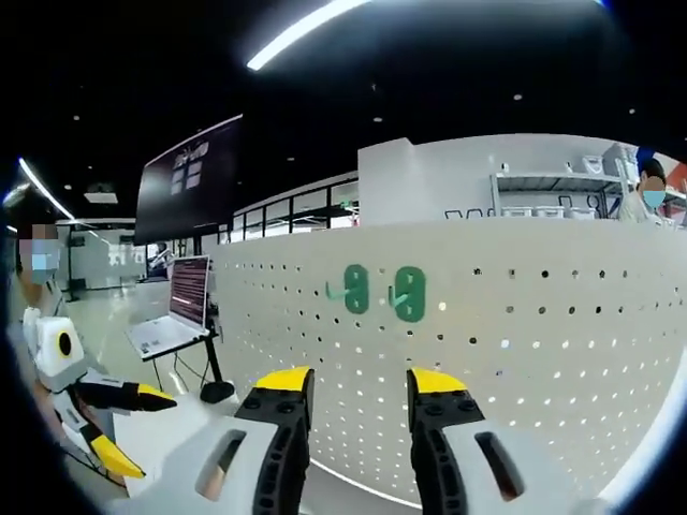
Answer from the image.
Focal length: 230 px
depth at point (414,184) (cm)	254.9
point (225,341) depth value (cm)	39.3
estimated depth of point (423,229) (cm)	16.6
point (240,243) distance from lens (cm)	32.1
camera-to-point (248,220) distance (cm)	516.4
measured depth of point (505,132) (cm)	197.7
